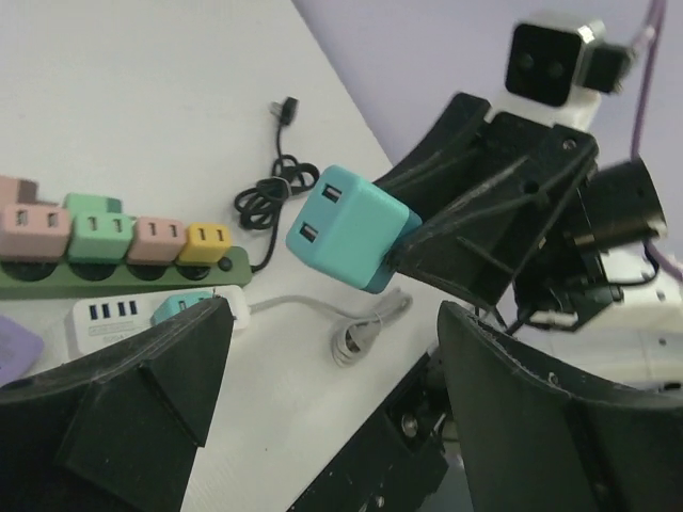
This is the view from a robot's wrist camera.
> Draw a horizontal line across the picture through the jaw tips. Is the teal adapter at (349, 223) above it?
Yes.
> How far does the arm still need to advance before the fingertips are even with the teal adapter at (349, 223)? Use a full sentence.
Counting only the direction the gripper points, the teal adapter at (349, 223) is ahead of the jaw tips by 2.7 cm.
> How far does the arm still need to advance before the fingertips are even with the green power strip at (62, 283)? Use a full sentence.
Counting only the direction the gripper points, the green power strip at (62, 283) is ahead of the jaw tips by 11.3 cm.
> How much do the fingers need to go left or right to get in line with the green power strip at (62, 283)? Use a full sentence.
The lateral offset of the green power strip at (62, 283) from the gripper fingertips is 22.8 cm to the left.
